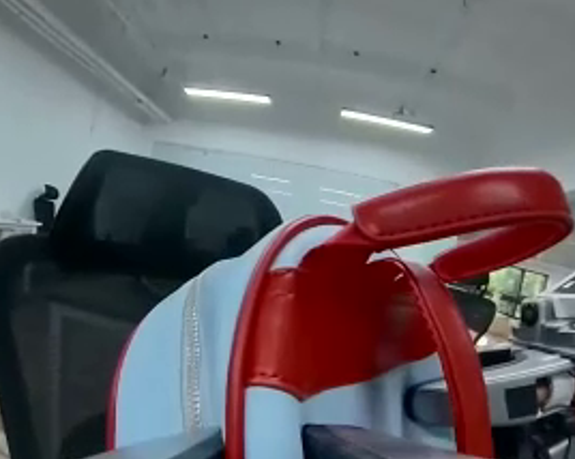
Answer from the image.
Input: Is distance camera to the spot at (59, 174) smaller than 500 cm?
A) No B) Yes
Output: B
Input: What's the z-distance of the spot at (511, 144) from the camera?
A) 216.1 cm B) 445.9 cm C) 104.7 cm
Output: B
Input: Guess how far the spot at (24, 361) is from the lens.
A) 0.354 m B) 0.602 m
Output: A
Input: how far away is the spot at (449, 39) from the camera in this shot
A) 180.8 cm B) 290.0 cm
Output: B
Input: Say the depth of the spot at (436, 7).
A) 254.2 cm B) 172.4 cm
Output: A
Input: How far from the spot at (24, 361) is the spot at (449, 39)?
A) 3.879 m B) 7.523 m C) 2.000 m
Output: A
